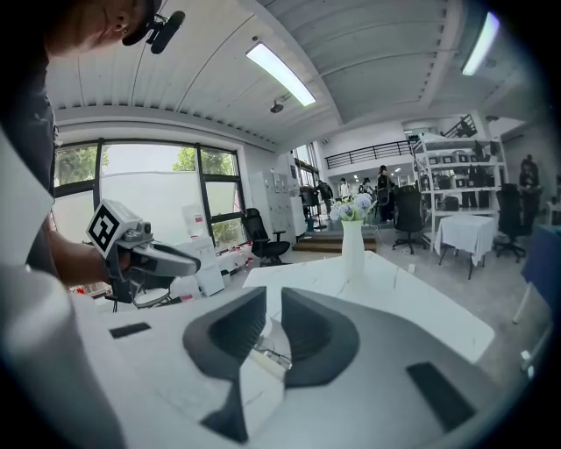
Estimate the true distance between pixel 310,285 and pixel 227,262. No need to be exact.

about 2.0 m

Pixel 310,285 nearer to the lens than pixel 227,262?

yes

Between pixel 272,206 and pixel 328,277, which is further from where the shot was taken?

pixel 272,206

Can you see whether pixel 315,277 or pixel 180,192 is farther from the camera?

pixel 180,192

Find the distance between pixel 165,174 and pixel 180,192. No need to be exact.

about 0.4 m

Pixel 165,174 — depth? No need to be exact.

about 1.8 m

